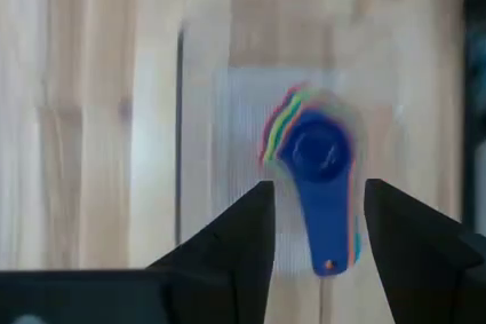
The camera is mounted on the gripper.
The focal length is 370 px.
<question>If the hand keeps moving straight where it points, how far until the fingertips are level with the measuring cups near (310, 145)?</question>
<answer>Approx. 173 mm.</answer>
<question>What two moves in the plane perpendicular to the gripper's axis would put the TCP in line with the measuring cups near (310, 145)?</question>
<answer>8 mm right, 54 mm down.</answer>
